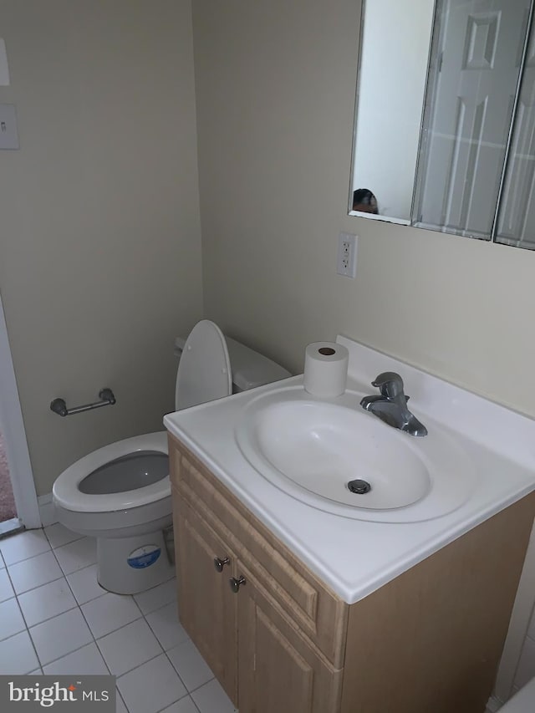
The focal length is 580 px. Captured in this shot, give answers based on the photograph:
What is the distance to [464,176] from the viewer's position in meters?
1.23

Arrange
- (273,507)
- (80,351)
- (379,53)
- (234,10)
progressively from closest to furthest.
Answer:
1. (273,507)
2. (379,53)
3. (234,10)
4. (80,351)

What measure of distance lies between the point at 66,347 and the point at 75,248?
354 mm

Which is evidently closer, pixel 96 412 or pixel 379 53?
pixel 379 53

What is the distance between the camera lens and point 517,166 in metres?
1.13

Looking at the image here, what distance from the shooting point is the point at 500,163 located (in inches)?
45.5

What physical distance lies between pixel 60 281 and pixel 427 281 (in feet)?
4.11

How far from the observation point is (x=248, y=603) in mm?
1238

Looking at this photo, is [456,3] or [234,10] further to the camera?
[234,10]

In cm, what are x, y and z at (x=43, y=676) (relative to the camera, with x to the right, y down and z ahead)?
(-64, 91, 164)

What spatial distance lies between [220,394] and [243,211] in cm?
62

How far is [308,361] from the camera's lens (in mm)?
1457

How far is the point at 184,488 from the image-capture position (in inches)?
57.0

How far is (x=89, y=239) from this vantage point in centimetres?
199

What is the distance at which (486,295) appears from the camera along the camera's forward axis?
4.06 ft

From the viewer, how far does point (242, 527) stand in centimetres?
119

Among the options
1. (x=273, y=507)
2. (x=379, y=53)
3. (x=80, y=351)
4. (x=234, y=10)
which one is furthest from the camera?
(x=80, y=351)

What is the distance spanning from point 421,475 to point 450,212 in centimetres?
57

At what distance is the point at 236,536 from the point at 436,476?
1.43 ft

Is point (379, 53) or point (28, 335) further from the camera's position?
point (28, 335)

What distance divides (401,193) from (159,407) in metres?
1.41

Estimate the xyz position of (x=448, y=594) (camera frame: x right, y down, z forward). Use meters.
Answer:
(0.35, 0.47, 1.13)

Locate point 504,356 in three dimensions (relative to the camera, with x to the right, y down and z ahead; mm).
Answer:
(508, 0, 1238)
